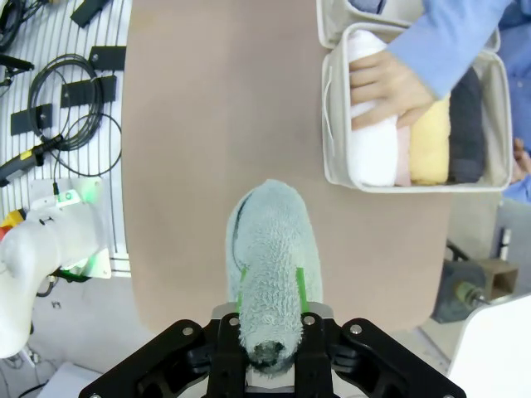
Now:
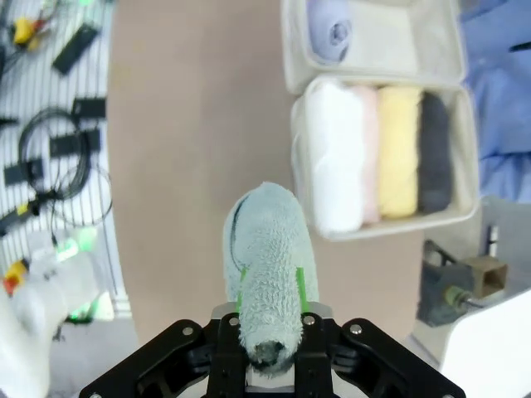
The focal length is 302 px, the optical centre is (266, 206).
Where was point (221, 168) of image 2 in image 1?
[243, 116]
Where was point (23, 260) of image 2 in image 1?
[21, 210]
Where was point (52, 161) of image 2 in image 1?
[62, 109]
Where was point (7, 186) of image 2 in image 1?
[12, 133]
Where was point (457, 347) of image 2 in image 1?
[470, 342]
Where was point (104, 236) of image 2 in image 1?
[109, 188]
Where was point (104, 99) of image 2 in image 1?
[124, 48]
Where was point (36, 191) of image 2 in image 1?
[42, 138]
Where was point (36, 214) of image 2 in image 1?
[40, 162]
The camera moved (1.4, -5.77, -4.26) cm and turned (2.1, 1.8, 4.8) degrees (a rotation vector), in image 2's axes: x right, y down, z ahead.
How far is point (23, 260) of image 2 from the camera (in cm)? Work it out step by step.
Same point in image 1: (21, 210)
Lens distortion: too large to triangulate
Estimated depth ≈ 63.1 cm
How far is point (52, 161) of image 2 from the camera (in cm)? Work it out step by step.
Same point in image 1: (62, 109)
Lens distortion: too large to triangulate
Estimated depth ≈ 60.9 cm
